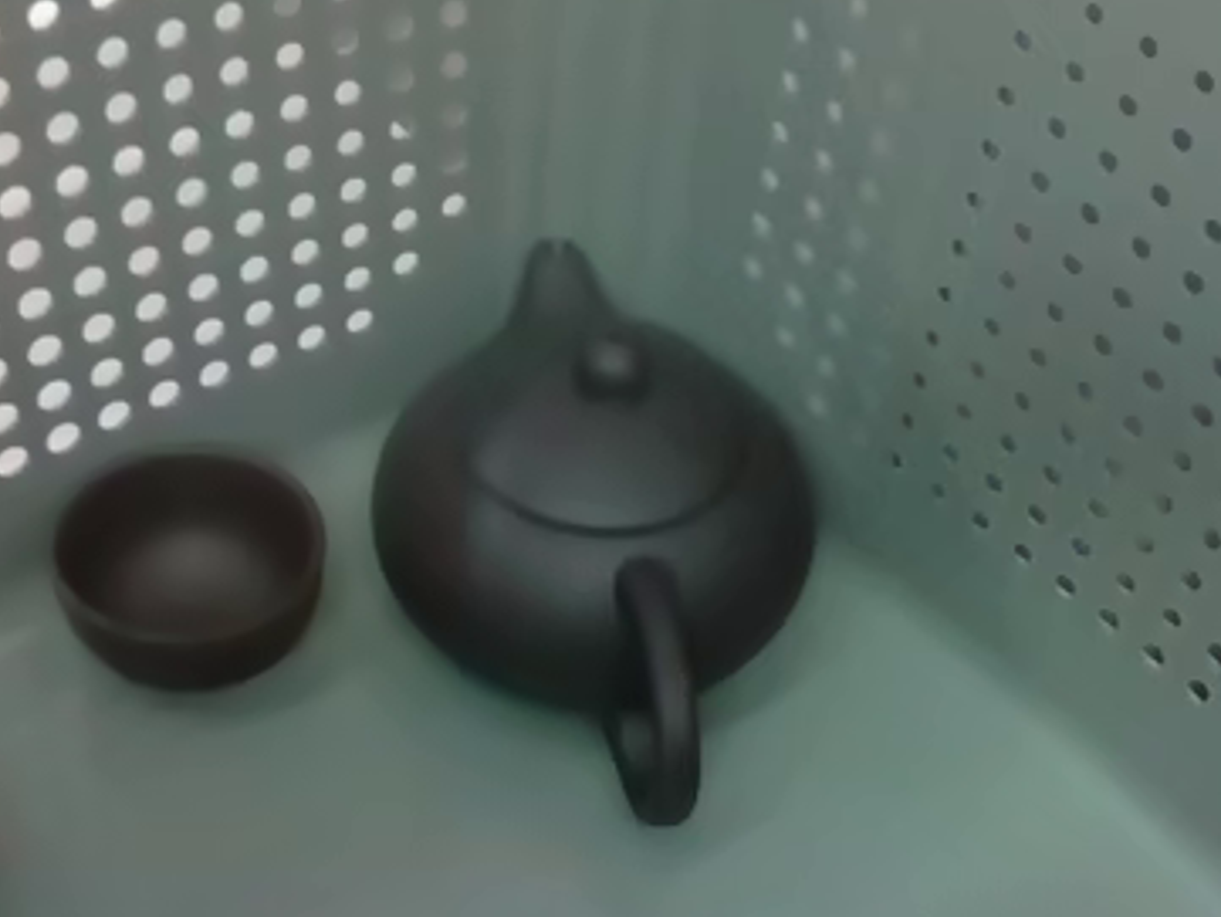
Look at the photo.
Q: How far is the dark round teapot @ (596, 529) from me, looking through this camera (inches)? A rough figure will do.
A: 14 inches
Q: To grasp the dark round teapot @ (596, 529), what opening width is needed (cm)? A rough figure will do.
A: 8 centimetres
